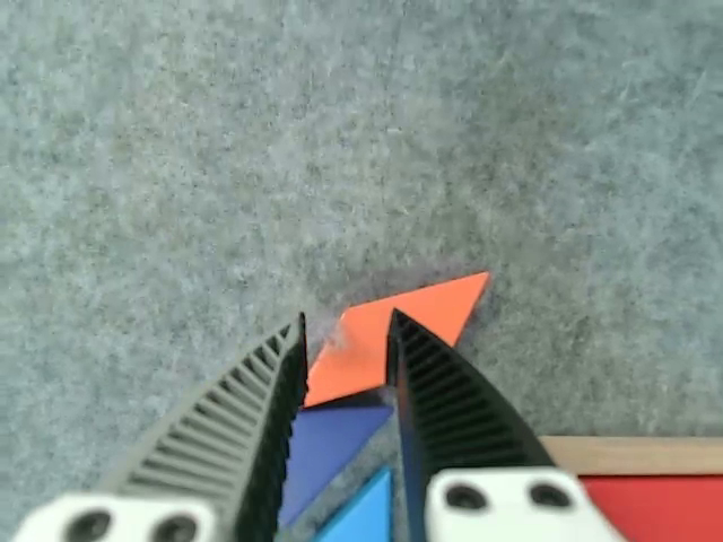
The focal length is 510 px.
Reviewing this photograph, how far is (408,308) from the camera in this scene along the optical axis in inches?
6.33

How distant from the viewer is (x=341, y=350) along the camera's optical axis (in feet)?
0.515

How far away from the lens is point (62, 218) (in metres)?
0.162

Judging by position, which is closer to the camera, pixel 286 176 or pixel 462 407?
pixel 462 407

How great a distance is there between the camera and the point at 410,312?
6.33 inches

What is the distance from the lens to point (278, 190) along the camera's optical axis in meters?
0.170

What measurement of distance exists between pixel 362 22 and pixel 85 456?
16.8cm

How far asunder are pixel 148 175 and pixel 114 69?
0.124 feet

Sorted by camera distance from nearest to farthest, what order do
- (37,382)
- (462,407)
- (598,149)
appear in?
(462,407)
(37,382)
(598,149)

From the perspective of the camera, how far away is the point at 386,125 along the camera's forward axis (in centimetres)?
17.5

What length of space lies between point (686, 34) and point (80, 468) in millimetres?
254

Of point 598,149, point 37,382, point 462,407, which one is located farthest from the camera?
point 598,149

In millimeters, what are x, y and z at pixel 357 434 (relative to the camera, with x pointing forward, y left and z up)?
(157, 1, -50)

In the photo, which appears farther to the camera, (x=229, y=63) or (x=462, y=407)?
(x=229, y=63)

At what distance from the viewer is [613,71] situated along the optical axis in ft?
0.599

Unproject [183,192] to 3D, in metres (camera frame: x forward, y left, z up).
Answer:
(0.166, 0.057, 0.026)

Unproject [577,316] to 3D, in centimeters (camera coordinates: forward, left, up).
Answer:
(17.4, -7.4, -1.5)

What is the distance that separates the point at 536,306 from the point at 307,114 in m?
0.101

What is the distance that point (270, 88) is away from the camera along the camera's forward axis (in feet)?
0.566

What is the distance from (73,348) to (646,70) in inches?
8.48

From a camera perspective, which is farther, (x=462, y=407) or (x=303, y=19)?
(x=303, y=19)

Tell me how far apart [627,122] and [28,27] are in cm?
20.7

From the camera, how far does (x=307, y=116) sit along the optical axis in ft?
0.567
